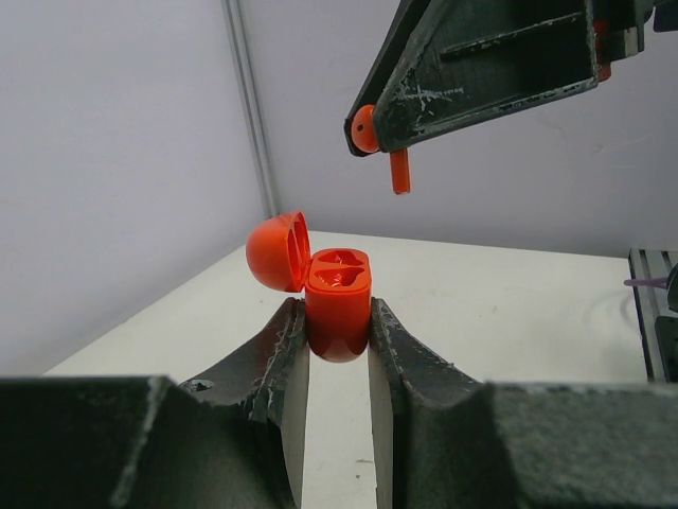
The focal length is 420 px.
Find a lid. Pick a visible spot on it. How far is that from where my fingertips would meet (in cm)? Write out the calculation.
Where the fingertips would meet: at (339, 309), depth ≈ 14.9 cm
Lid: at (278, 252), depth ≈ 12.2 cm
Ahead = object depth − fingertip depth = 12.2 − 14.9 = -2.7 cm
Right of the fingertips ≈ -1.8 cm
Down from the fingertips ≈ -2.0 cm
Distance = √(ahead² + right² + down²) = √((-2.7)² + (-1.8)² + (-2.0)²) = 3.8 cm
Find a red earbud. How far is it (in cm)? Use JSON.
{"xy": [399, 170], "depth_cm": 14.1}
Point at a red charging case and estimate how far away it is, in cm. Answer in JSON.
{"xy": [339, 322], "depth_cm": 12.1}
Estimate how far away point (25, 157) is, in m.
0.542
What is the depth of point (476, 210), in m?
0.772
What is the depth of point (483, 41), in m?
0.138
